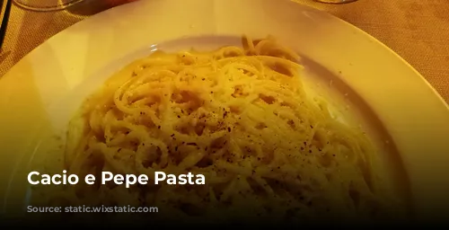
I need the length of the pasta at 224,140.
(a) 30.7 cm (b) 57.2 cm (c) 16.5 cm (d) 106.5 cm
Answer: c
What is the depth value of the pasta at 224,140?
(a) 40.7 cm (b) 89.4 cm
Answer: a
